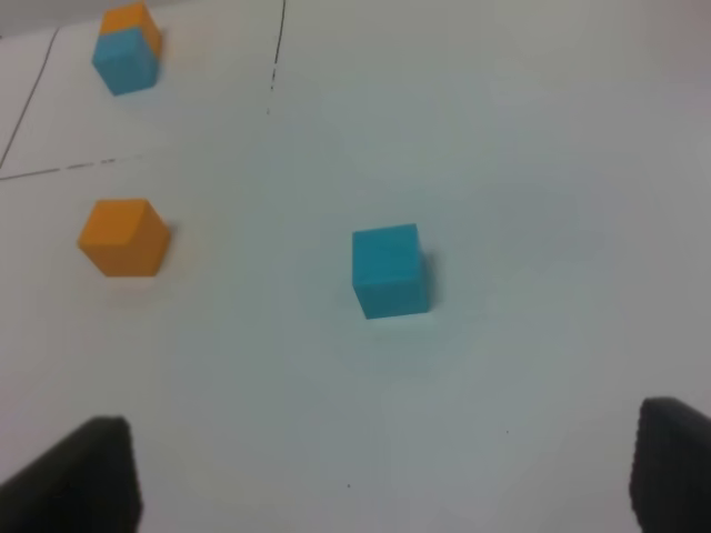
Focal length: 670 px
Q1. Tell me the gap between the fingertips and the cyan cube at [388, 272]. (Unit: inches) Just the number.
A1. 11

